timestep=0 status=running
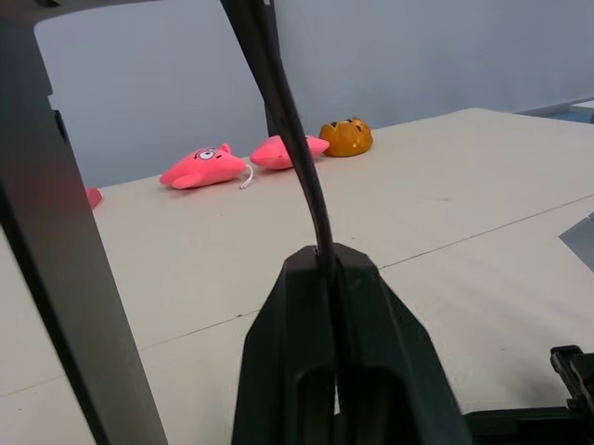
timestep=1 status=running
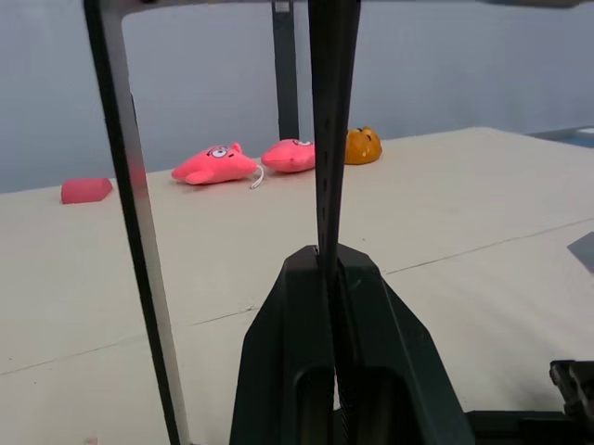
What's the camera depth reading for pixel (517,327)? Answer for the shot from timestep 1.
Pixel (517,327) sits about 22.2 cm away.
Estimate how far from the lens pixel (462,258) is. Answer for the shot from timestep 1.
Looks like 29.9 cm.
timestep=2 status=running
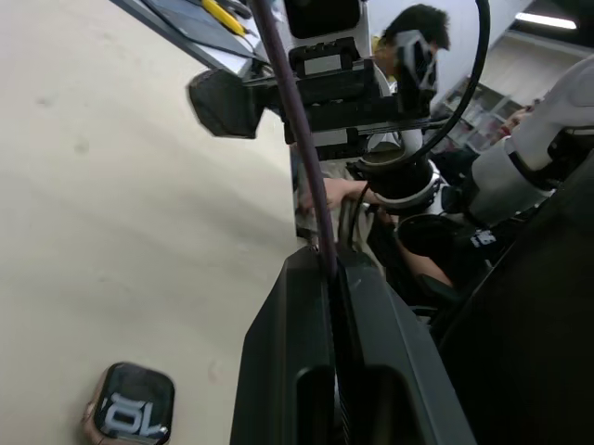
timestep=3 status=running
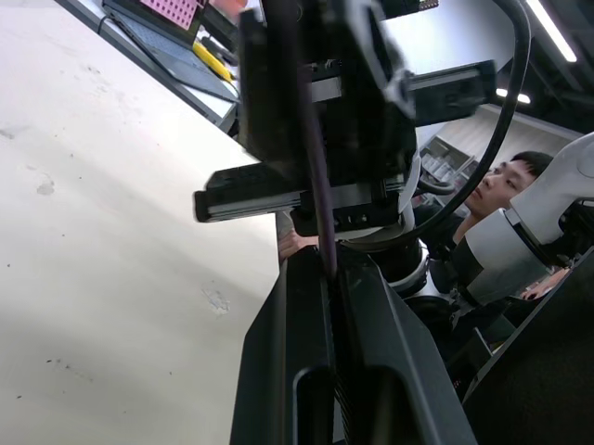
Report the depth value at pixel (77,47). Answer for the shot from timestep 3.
Its depth is about 44.8 cm.
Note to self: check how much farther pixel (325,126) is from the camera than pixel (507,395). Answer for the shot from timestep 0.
39.6 cm.
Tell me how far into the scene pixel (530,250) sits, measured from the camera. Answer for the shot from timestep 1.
I'd estimate 30.5 cm.
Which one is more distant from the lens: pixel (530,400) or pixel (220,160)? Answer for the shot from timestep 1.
pixel (220,160)
